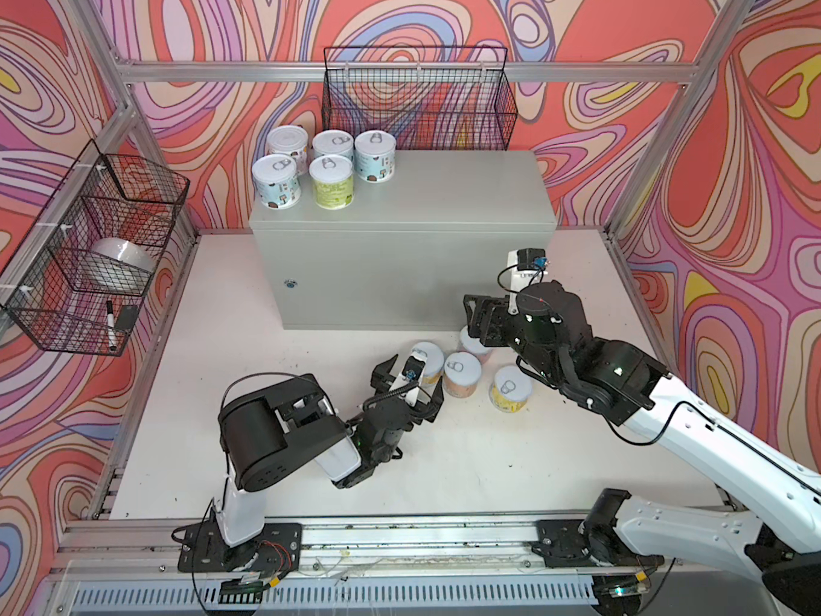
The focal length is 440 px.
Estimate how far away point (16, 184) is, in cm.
67.5
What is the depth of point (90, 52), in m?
0.854
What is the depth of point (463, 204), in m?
0.790
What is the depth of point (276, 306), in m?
0.959
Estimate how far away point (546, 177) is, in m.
1.160
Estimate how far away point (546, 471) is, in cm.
83.9
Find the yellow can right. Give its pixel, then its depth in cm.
(510, 390), 87.9 cm
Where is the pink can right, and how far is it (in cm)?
(468, 343), 95.0 cm
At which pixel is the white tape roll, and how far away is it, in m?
(115, 263), 0.707 m
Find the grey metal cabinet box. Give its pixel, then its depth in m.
(455, 211), 0.785 m
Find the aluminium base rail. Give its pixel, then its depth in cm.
(178, 564), 72.6 cm
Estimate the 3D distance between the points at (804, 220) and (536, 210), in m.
0.409
